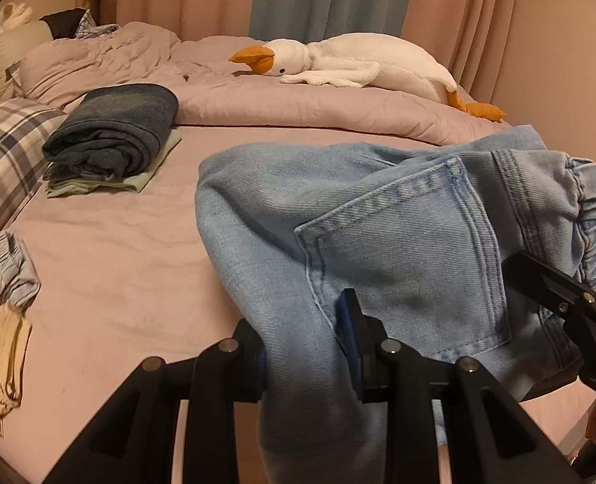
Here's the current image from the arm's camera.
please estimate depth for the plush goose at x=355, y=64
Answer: I'd estimate 573 millimetres.
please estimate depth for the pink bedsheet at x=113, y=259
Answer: I'd estimate 244 millimetres.
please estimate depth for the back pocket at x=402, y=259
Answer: I'd estimate 99 millimetres.
